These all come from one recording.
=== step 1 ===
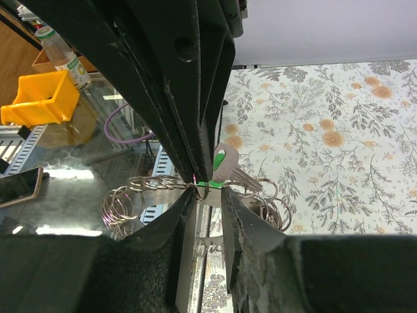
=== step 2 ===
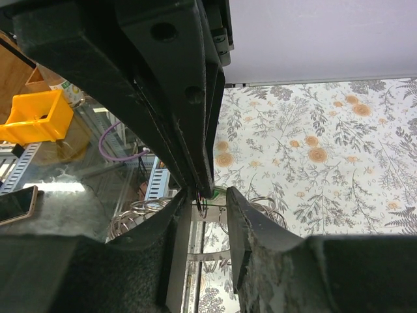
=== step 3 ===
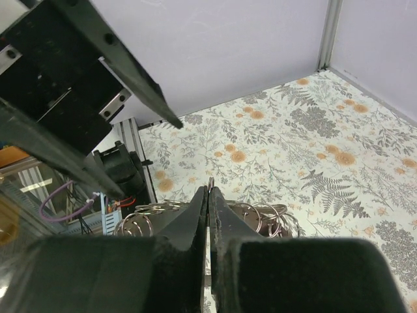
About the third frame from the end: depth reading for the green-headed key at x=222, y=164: 16.1 cm
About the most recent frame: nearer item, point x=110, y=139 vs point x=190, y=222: point x=190, y=222
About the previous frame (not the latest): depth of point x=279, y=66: 73.2 cm
